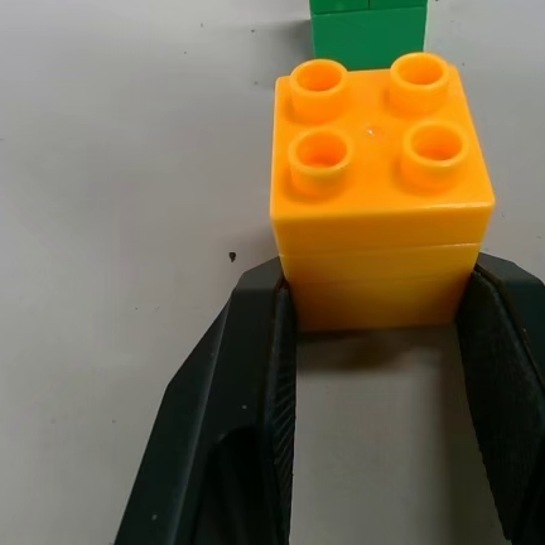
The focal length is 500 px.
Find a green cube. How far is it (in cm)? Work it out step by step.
Location: (361, 39)
Endpoints: (313, 43), (423, 36)
Size in pixels = sqrt((423 - 313)**2 + (43 - 36)**2) = 110 px
True size ~ 3.1 cm
Depth = focal length * true size / size in pixels = 500 * 3.1 / 110 = 14.1 cm
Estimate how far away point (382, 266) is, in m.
0.084
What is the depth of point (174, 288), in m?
0.108
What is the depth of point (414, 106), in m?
0.083
